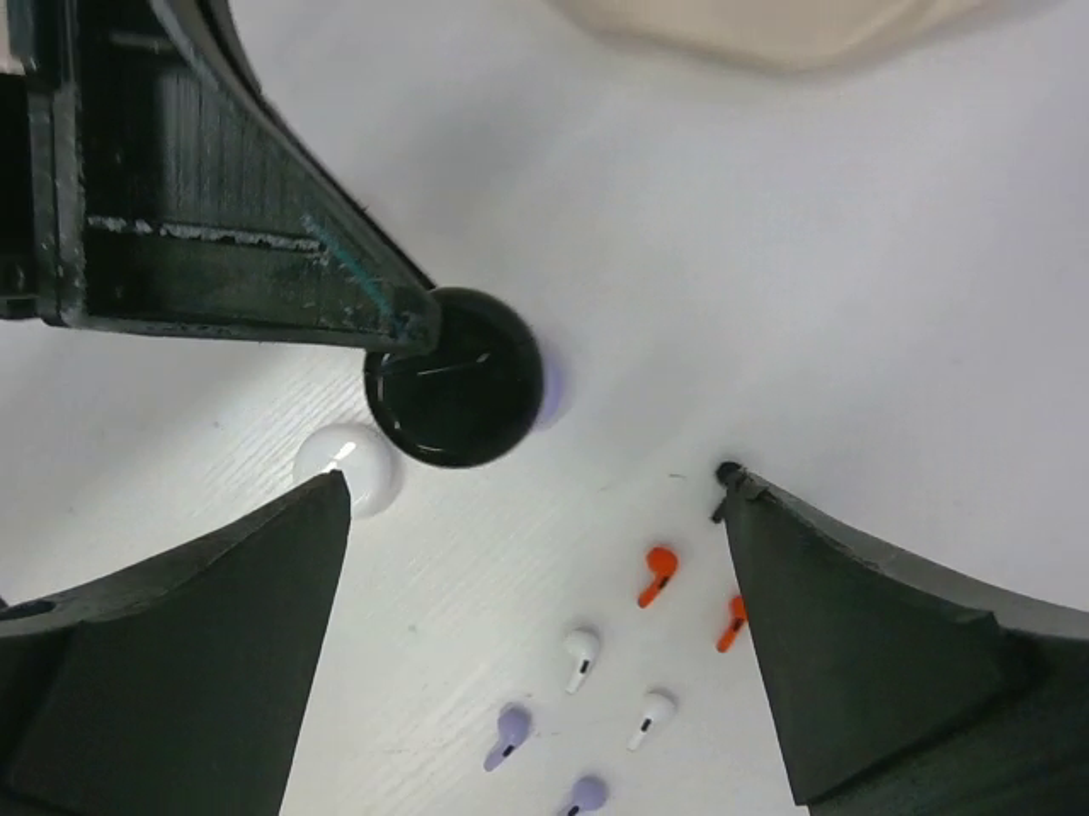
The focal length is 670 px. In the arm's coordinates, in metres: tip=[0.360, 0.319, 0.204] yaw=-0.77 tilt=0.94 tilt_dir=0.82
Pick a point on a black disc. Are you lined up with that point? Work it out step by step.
Black disc: at (455, 407)
Going straight down, the gripper lands at: (545, 460)
Error right in the picture ≈ -0.022 m
Error up in the picture ≈ 0.019 m
Picture right, in the arm's axes = (cos(yaw), sin(yaw)) = (cos(-0.77), sin(-0.77)) = (0.718, -0.696)
Picture up, in the arm's axes = (-sin(yaw), cos(yaw)) = (0.696, 0.718)
Move = error right × picture right + error up × picture up = -0.022 × (0.718, -0.696) + 0.019 × (0.696, 0.718) = (-0.003, 0.029) m
New position = tip + move = (0.360, 0.319) + (-0.003, 0.029) = (0.357, 0.348) m
Length of the move = √((-0.003)² + 0.029²) = 0.029 m
Lined up (within 0.02 m)? 0.029 ≥ 0.02, so no
